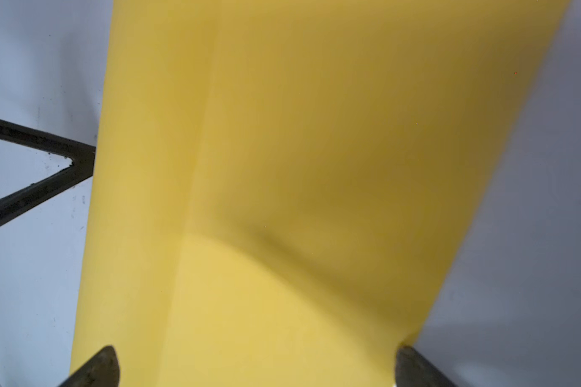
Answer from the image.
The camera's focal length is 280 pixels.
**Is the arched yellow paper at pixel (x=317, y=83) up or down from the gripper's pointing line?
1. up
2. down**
1

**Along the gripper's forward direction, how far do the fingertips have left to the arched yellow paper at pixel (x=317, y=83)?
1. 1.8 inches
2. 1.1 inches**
1

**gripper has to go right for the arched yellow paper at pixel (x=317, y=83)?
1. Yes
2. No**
1

